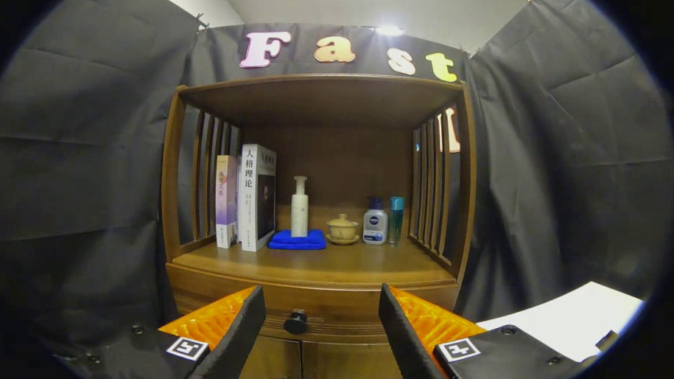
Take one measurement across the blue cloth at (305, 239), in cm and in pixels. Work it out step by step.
Physical size ≈ 12.7 cm
Edge pixels: (271, 239), (325, 239)
Apparent size = 325 - 271 = 54 px
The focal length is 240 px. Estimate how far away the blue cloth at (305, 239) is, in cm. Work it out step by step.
Distance from the camera = focal length * physical size / apparent size = 240 * 12.7 / 54 = 56.4 cm
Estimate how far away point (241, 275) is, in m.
0.370
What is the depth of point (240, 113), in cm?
54.5
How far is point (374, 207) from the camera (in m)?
0.610
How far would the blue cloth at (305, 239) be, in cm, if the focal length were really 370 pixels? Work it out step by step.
Distance from the camera = focal length * physical size / apparent size = 370 * 12.7 / 54 = 87.0 cm
